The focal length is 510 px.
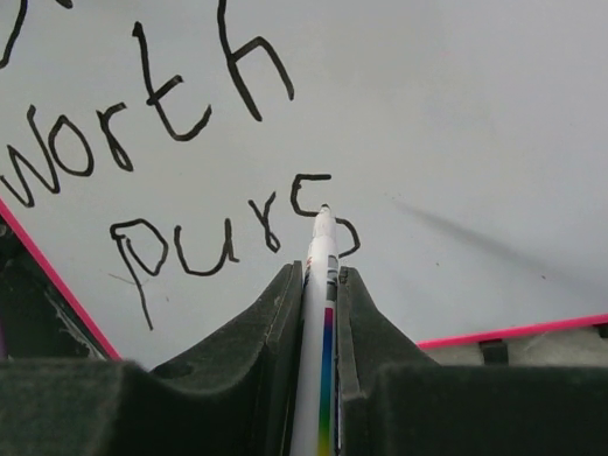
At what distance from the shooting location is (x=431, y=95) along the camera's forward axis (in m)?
0.212

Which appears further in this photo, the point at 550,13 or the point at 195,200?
the point at 195,200

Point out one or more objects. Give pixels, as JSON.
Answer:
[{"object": "marker", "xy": [321, 236]}]

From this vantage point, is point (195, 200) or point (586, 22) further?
point (195, 200)

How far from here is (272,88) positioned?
22.3 cm

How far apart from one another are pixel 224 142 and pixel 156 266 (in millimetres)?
93

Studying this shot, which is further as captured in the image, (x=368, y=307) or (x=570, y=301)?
(x=570, y=301)

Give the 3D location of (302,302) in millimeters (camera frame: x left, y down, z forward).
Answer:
(0, 19, 127)

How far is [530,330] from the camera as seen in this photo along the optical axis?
272mm

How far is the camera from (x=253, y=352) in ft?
0.277

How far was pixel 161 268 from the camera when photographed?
11.62 inches

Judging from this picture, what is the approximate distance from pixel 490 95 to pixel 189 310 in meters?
0.208

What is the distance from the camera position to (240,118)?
0.234 meters

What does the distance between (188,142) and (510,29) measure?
0.152 meters

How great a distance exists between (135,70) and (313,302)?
15.8cm

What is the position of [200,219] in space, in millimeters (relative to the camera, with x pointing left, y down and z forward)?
(54, -4, 270)

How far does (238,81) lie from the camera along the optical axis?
224 mm

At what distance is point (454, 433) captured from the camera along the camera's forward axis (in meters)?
0.031
